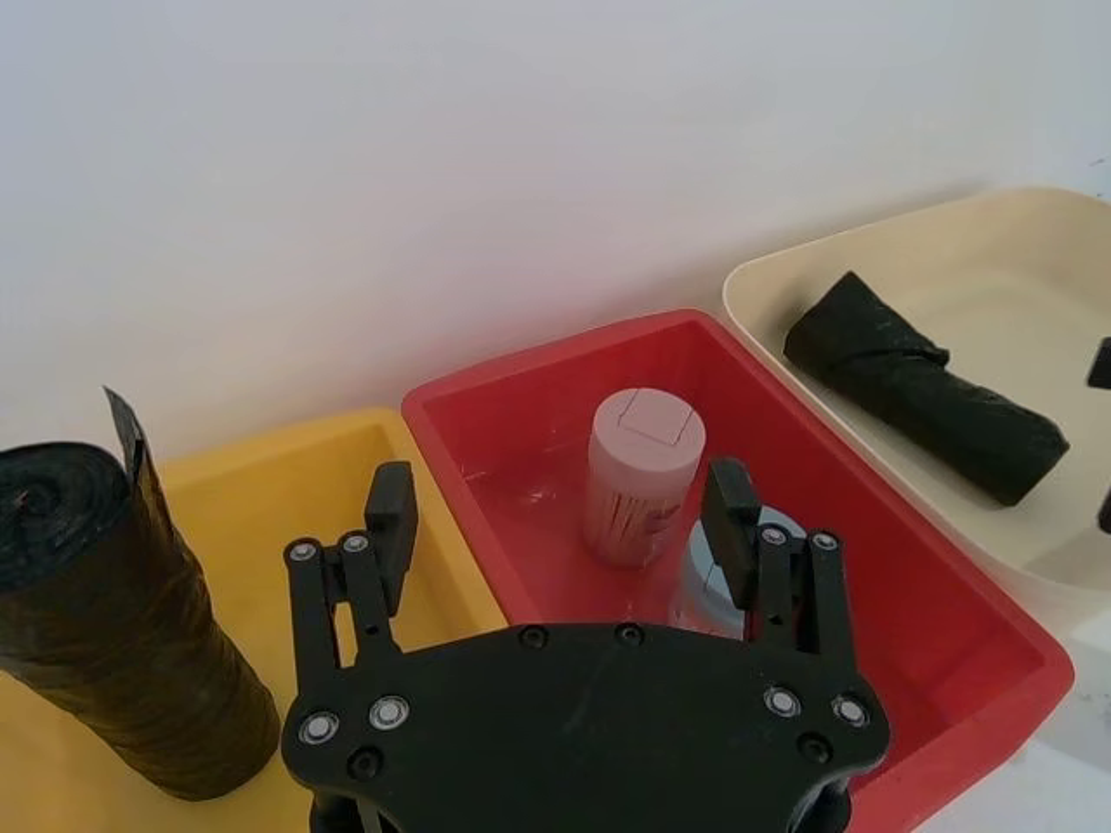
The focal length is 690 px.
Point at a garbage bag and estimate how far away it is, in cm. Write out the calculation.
Pixel: (920, 387)
Opposite edges: (811, 309), (1040, 481)
Size in pixels = √((1040 - 811)² + (481 - 309)²) = 286 px
True size ≈ 17.0 cm
Distance = focal length × true size / size in pixels = 690 × 17.0 / 286 = 41.0 cm
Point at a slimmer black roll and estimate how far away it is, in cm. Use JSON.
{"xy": [122, 627], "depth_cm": 17.0}
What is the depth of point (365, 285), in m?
0.309
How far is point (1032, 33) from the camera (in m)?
0.470
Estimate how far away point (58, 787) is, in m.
0.260
